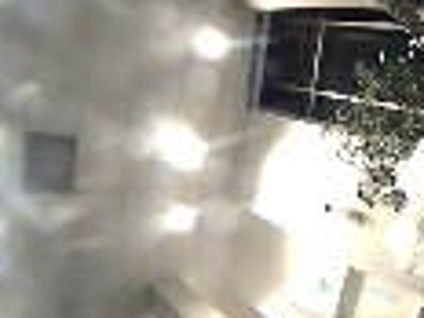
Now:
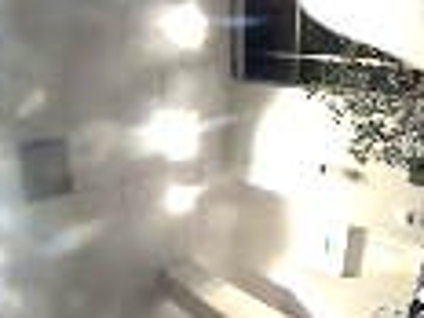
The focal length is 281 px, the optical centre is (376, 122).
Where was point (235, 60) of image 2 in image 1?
[252, 88]
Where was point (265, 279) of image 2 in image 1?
[255, 312]
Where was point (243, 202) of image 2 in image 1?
[242, 231]
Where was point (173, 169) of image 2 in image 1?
[176, 186]
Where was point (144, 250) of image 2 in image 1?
[135, 262]
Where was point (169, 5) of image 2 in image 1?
[193, 22]
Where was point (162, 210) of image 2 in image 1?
[160, 225]
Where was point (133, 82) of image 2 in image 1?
[149, 91]
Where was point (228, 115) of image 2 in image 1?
[237, 135]
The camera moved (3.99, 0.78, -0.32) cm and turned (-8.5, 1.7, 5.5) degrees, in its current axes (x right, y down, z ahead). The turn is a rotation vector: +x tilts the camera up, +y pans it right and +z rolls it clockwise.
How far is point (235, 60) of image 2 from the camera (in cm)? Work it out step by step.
Same point in image 1: (252, 88)
Lens distortion: too large to triangulate
Estimated depth ≈ 389.4 cm
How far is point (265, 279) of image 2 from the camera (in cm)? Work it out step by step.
Same point in image 1: (255, 312)
Lens distortion: too large to triangulate
Estimated depth ≈ 405.0 cm
